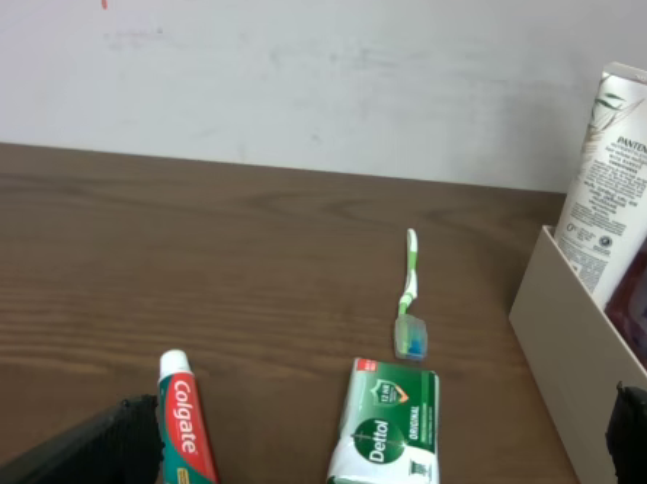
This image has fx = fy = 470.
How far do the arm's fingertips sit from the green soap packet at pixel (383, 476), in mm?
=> 163 mm
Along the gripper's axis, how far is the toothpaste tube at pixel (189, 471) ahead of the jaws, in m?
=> 0.091 m
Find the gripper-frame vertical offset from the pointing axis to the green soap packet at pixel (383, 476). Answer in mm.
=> down by 134 mm
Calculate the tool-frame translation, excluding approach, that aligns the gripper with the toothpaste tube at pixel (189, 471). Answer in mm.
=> left by 93 mm / down by 131 mm
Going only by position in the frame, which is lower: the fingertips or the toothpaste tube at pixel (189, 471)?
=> the toothpaste tube at pixel (189, 471)
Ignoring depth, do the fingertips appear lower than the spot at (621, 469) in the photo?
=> no
